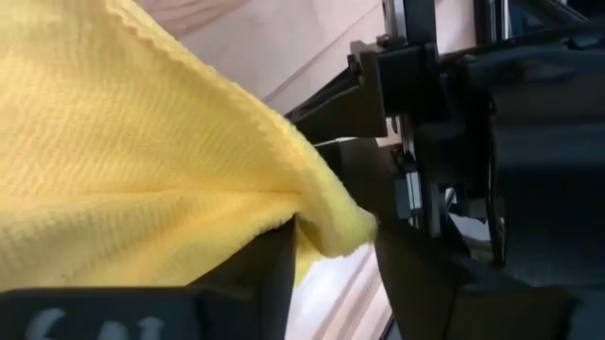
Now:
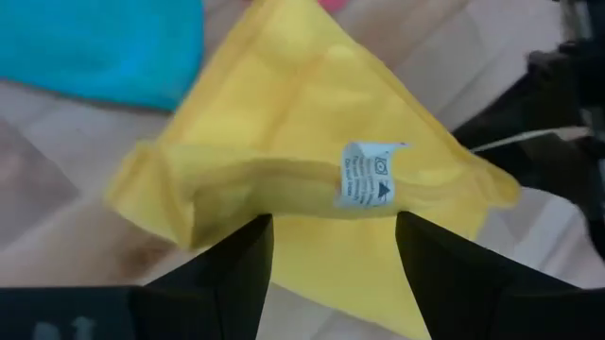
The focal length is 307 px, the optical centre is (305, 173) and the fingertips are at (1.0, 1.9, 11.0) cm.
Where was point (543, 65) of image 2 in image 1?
[357, 57]
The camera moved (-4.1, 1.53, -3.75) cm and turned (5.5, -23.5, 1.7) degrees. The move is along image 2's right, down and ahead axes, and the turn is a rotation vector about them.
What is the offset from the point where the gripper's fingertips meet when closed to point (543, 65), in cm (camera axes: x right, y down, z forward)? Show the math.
Same point in image 1: (357, 57)
Lens distortion: too large to triangulate
Depth ≈ 14.3 cm
Right of the camera = (x - centre x) · depth / focal length = (543 - 305) · 14.3 / 307 = 11.1 cm
Down from the camera = (y - centre y) · depth / focal length = (65 - 173) · 14.3 / 307 = -5.0 cm
Offset = (right, down, depth) - fingertips = (11.1, -5.0, 14.3) - (1.0, 1.9, 11.0) = (10.1, -6.9, 3.3) cm
Between the fingers? no
